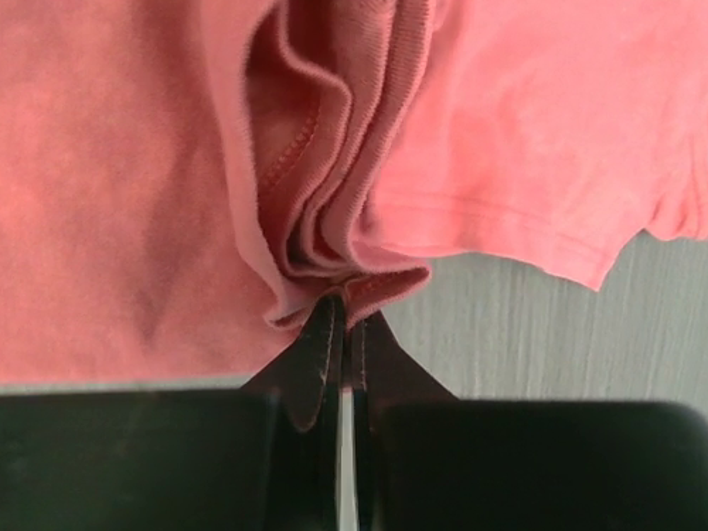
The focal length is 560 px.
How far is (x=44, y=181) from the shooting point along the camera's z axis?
0.480ft

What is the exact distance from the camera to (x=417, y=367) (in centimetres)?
9.8

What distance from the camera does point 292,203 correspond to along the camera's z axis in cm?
13.0

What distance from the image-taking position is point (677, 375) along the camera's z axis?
0.430 m

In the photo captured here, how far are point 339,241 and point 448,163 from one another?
99 mm

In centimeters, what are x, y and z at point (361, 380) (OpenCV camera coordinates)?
(0.1, 1.9, 9.3)

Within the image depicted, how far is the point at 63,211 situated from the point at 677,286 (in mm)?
383

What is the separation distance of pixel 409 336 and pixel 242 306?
0.342ft

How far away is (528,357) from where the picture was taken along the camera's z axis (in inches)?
12.37

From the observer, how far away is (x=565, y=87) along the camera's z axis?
0.239 m

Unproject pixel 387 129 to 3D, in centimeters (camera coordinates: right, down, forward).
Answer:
(0.8, -3.1, 12.5)

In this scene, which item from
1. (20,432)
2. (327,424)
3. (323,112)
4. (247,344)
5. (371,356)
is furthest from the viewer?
(247,344)

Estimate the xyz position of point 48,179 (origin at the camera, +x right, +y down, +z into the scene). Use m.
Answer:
(-0.081, -0.023, 0.147)

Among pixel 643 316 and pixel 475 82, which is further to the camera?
pixel 643 316

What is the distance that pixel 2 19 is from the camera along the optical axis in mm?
129

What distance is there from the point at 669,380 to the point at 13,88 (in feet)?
1.494

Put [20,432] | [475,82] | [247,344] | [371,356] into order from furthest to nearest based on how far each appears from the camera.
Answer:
1. [475,82]
2. [247,344]
3. [371,356]
4. [20,432]

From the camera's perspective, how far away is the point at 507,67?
8.64 inches

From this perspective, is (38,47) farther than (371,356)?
Yes

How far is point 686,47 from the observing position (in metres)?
0.273

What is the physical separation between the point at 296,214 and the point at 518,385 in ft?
0.758

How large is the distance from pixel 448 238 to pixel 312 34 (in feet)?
0.412

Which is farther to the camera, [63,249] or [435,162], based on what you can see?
[435,162]
